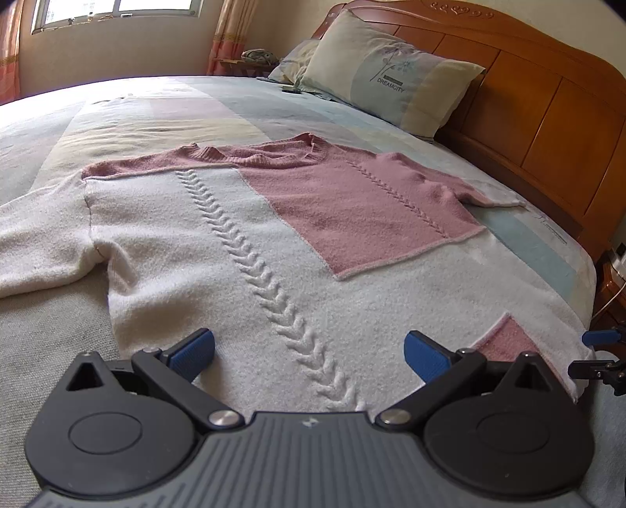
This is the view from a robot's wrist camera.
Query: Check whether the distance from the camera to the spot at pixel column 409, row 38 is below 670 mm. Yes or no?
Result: no
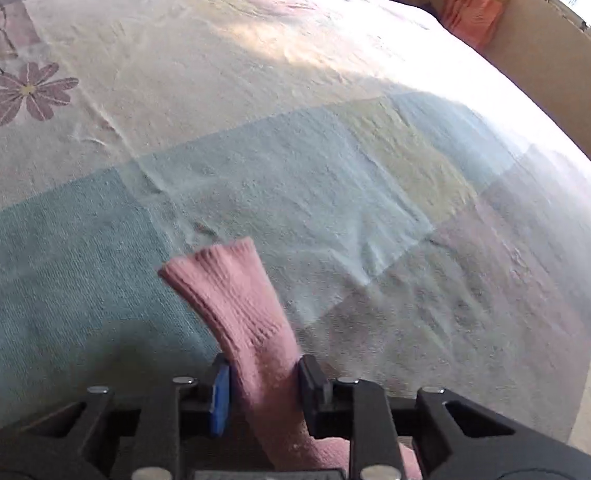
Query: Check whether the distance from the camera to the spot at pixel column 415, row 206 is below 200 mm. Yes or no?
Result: no
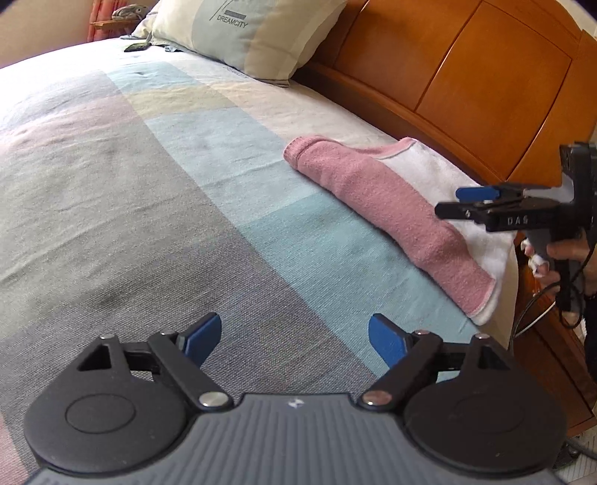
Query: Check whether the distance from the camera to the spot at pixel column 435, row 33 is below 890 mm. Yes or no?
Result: yes
